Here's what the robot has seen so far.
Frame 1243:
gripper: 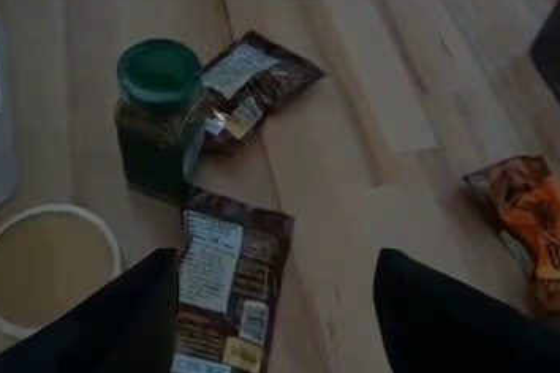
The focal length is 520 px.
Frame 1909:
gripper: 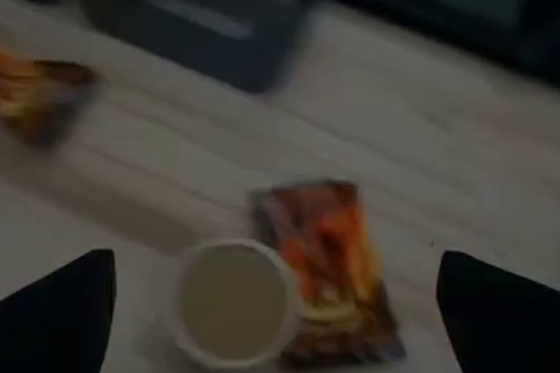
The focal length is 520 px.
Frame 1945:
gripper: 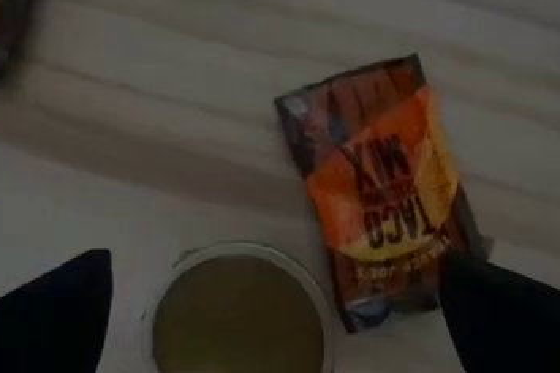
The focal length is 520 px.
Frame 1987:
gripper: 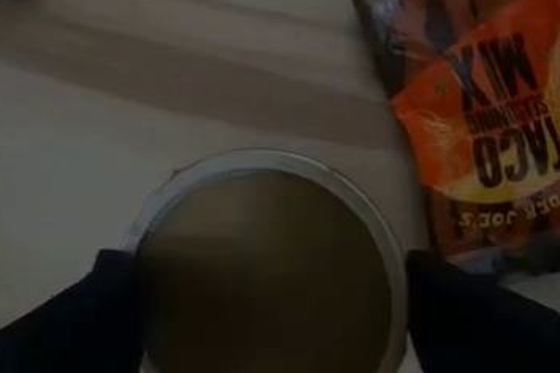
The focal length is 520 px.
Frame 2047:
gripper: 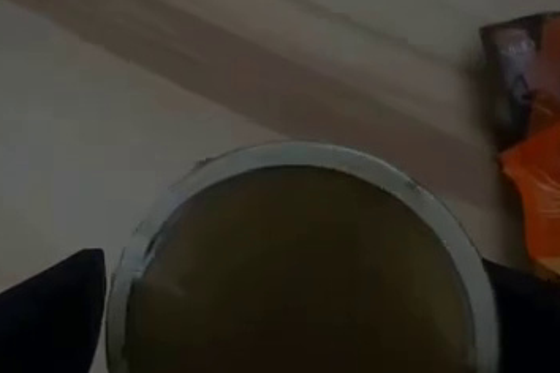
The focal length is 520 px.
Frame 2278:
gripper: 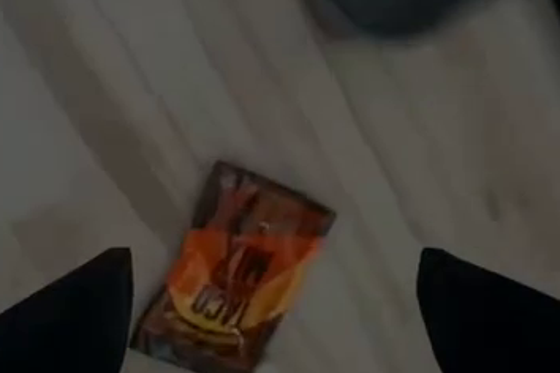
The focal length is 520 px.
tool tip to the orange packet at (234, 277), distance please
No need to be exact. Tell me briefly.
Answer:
Estimated at 8 inches.
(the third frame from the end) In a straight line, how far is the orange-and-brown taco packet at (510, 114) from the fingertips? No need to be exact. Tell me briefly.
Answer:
roughly 5 inches
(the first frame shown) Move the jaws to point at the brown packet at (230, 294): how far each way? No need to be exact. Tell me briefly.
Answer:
Jog 1 inch left and 5 inches down.
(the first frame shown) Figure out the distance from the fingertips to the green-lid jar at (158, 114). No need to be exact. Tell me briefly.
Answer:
Approximately 7 inches.
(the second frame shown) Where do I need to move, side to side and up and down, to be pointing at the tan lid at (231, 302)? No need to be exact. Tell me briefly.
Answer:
Go 0 inches left and 3 inches down.
